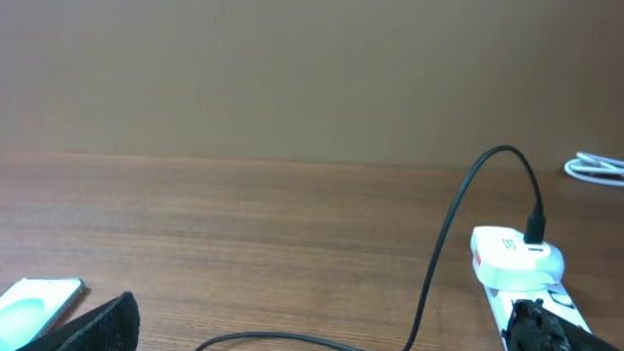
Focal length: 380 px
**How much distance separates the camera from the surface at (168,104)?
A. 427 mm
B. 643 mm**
B.

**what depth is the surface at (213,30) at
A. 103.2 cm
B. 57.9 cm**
B.

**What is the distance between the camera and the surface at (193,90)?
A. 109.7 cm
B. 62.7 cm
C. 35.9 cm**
B.

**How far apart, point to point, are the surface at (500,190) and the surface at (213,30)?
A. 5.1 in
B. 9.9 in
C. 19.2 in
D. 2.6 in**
C.

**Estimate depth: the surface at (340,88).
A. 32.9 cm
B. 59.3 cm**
B.

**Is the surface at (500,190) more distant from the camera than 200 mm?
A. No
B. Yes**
B.

